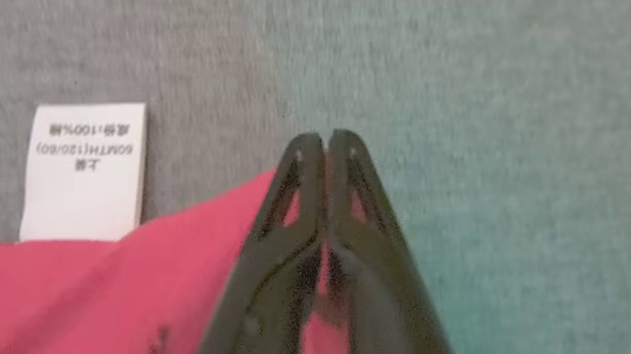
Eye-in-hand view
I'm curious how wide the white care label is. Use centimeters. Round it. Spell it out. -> three centimetres
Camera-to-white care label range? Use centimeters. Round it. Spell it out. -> fourteen centimetres
